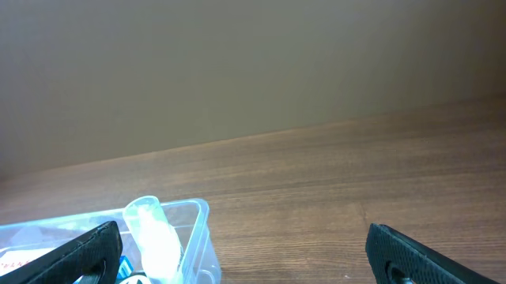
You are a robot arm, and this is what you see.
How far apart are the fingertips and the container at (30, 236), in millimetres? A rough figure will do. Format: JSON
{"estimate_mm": 366}

